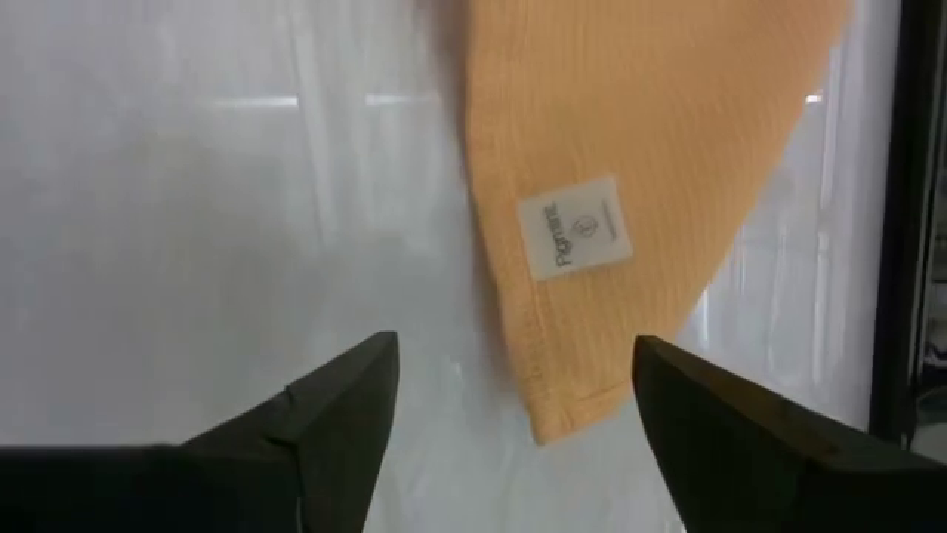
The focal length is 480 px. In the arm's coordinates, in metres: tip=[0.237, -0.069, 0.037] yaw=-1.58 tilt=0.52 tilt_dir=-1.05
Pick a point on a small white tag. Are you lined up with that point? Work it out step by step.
Small white tag: pixel (567, 208)
Spot straight below the gripper: (437, 311)
Error right in the image ≈ 0.038 m
Error up in the image ≈ 0.033 m
Image right, in the arm's axes = (cos(yaw), sin(yaw)) = (cos(-1.58), sin(-1.58)) = (-0.009, -1.000)
Image up, in the arm's axes = (-sin(yaw), cos(yaw)) = (1.000, -0.009)
Move = error right × image right + error up × image up = 0.038 × (-0.009, -1.000) + 0.033 × (1.000, -0.009) = (0.033, -0.038) m
Goal = tip + move = (0.237, -0.069) + (0.033, -0.038) = (0.270, -0.107) m
Length of the move = √(0.033² + (-0.038)²) = 0.050 m
Lined up (within 0.02 m)? 0.050 ≥ 0.02, so no
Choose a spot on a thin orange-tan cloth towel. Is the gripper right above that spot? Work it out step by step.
Thin orange-tan cloth towel: pixel (637, 95)
Spot straight below the gripper: (437, 311)
Error right in the image ≈ 0.065 m
Error up in the image ≈ 0.072 m
Image right, in the arm's axes = (cos(yaw), sin(yaw)) = (cos(-1.58), sin(-1.58)) = (-0.009, -1.000)
Image up, in the arm's axes = (-sin(yaw), cos(yaw)) = (1.000, -0.009)
Move = error right × image right + error up × image up = 0.065 × (-0.009, -1.000) + 0.072 × (1.000, -0.009) = (0.071, -0.066) m
Goal = tip + move = (0.237, -0.069) + (0.071, -0.066) = (0.308, -0.135) m
Length of the move = √(0.071² + (-0.066)²) = 0.097 m
Lined up (within 0.02 m)? 0.097 ≥ 0.02, so no
